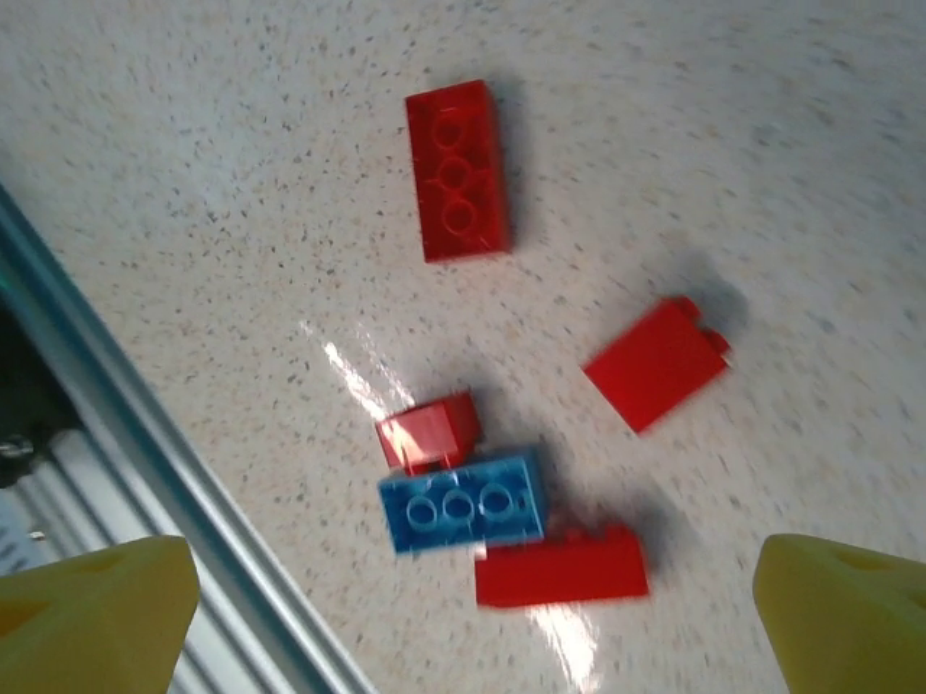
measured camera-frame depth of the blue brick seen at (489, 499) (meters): 0.225
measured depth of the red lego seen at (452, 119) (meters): 0.213
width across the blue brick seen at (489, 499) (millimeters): 29
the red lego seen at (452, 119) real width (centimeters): 3.3
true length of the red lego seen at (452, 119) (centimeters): 6.3
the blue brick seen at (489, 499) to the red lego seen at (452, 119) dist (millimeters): 147
